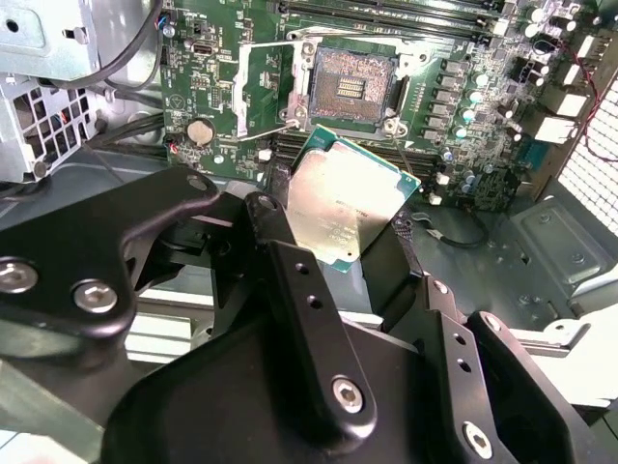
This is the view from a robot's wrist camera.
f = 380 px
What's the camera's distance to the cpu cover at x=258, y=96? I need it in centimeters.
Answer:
about 29.3cm
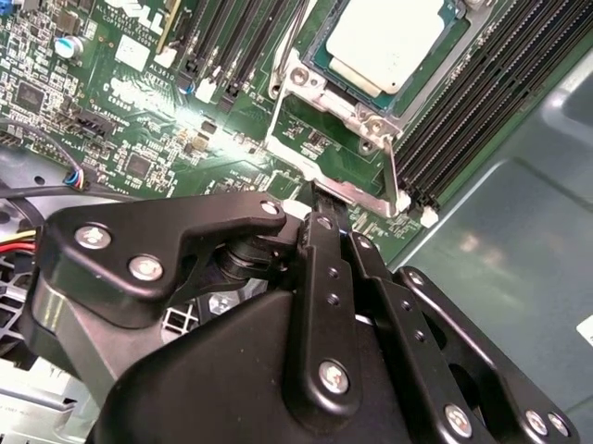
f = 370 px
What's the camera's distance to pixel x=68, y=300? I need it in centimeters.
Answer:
about 6.7cm
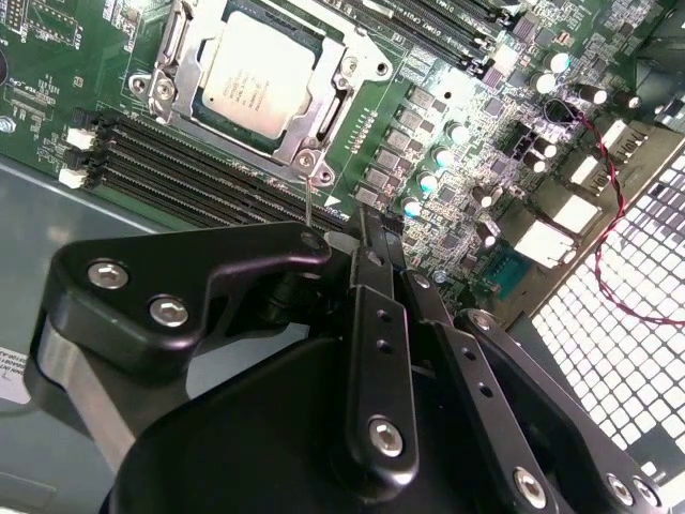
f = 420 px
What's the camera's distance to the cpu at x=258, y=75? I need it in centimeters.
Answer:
about 18.1cm
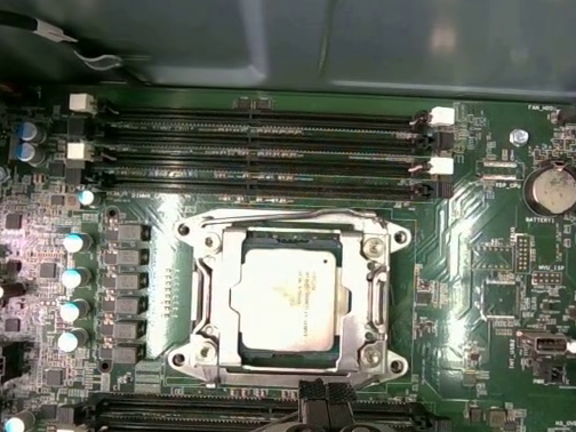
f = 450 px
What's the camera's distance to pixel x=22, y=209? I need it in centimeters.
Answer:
about 19.9cm
